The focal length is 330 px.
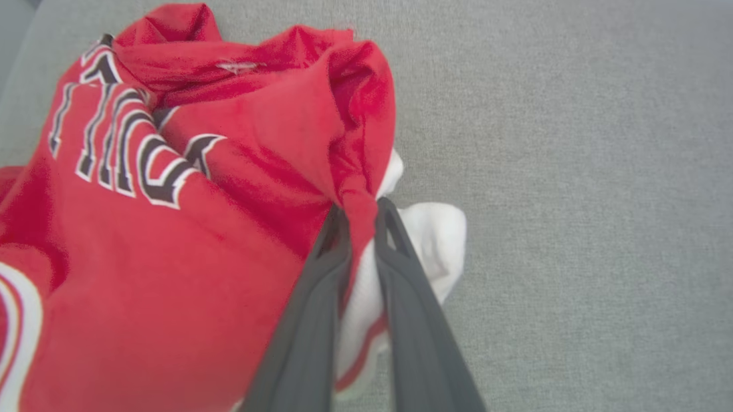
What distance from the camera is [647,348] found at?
0.189m

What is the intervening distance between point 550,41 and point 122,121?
278mm

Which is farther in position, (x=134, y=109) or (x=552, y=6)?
(x=552, y=6)

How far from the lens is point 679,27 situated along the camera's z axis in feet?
0.846

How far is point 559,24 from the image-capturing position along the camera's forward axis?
0.241 m

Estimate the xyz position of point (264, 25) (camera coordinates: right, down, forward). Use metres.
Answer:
(-0.071, -0.126, 0.219)

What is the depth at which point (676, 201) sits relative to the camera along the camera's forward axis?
8.30 inches

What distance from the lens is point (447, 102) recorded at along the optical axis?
0.212 m

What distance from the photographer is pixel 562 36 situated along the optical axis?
237 millimetres

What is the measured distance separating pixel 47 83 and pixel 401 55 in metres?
0.234

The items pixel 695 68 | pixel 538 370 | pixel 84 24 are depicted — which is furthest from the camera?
pixel 695 68

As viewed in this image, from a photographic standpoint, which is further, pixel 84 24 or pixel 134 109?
pixel 84 24

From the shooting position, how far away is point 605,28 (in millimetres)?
245

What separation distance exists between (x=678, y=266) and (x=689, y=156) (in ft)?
0.276

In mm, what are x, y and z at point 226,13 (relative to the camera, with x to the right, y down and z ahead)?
(-98, -135, 221)

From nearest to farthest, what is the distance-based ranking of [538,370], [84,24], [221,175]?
[221,175] → [538,370] → [84,24]

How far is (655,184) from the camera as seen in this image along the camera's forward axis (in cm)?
21.2

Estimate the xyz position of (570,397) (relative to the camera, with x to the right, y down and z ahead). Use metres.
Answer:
(0.113, 0.107, 0.181)

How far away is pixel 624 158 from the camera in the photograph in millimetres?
214

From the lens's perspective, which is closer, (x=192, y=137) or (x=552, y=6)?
(x=192, y=137)

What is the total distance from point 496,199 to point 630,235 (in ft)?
0.302

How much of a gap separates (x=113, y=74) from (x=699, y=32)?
44.3 centimetres

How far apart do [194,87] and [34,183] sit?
0.277ft
